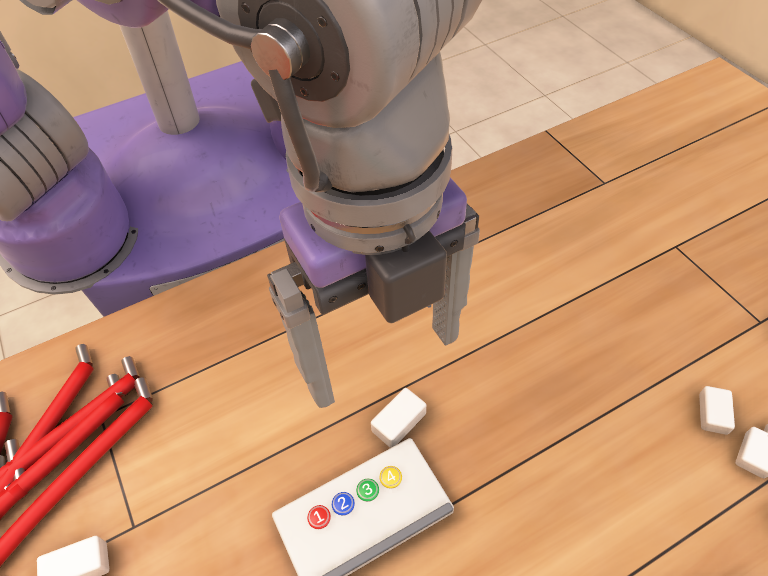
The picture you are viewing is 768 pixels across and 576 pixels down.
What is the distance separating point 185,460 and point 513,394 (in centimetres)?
31.7

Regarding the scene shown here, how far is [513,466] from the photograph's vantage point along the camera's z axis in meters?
0.566

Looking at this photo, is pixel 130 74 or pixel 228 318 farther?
pixel 130 74

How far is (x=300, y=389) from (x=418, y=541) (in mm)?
184

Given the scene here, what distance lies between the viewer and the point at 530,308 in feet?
2.194

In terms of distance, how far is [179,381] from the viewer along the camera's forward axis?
63.2 cm

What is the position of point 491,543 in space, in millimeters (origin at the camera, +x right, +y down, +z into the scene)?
(91, 216, 527)

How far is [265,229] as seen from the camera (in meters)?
0.787

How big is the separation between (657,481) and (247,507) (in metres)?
0.364

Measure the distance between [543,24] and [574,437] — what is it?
210.6cm

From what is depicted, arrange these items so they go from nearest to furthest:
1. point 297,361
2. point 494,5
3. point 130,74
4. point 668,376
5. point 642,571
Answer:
point 297,361, point 642,571, point 668,376, point 130,74, point 494,5

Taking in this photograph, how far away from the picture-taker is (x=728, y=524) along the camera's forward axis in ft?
1.737

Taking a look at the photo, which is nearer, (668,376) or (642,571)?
(642,571)

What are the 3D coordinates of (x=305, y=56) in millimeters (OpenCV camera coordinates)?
(-24, -69, 187)

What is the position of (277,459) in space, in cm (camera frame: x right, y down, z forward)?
(-9.9, 15.9, 57.9)

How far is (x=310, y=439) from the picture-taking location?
58.9 centimetres

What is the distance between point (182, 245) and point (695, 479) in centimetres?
60.9

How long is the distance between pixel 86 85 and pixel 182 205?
4.820 ft

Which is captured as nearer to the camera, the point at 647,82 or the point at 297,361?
the point at 297,361

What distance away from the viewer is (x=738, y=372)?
61.4 cm

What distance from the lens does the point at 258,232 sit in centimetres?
78.4

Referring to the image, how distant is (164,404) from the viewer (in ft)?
2.024

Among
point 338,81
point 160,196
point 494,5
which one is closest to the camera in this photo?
point 338,81
